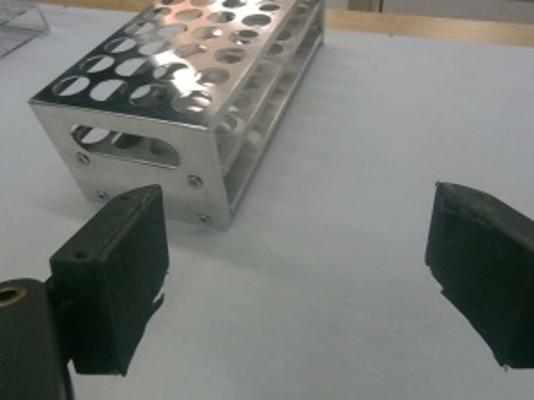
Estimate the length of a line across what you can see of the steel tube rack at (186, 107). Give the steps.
Physical size ≈ 11.7 cm
Opposite edges: (100, 46), (271, 132)
Size in the image = √((271 - 100)² + (132 - 46)²) = 191 px
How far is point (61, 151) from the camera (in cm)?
21.9
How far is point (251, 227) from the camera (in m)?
0.23
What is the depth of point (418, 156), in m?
0.26
